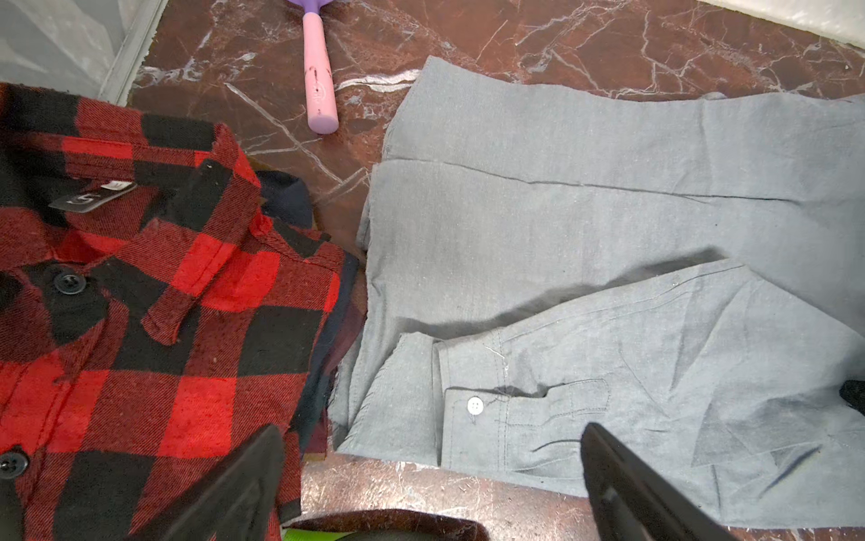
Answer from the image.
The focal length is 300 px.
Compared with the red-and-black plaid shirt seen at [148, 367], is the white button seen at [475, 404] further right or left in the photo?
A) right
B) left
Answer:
A
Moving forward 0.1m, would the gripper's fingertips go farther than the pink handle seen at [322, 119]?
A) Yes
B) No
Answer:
B
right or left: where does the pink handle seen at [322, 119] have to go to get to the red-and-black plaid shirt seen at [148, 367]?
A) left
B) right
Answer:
A
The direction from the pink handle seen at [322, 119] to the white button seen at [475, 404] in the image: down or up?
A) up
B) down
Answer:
B
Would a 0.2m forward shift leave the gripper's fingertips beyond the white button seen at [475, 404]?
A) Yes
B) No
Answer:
A
